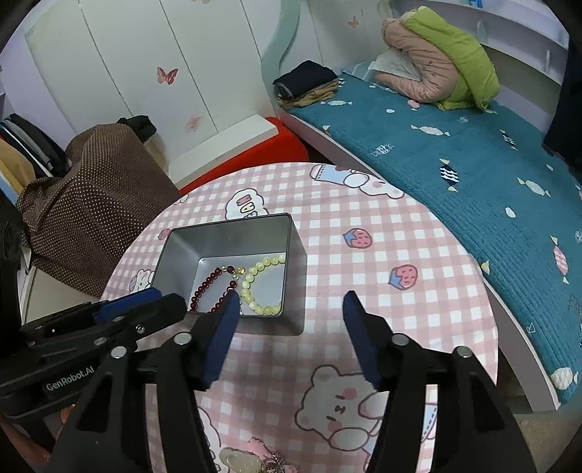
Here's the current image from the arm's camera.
* **the spot at (333, 418)-to-spot at (156, 85) depth gap:** 72.2 centimetres
* **the spot at (247, 377)-to-spot at (483, 204) depth gap:** 31.4 centimetres
* **the spot at (377, 298)-to-spot at (259, 141) depth gap:** 88.5 centimetres
* **the spot at (258, 185) camera range:** 33.9 centimetres
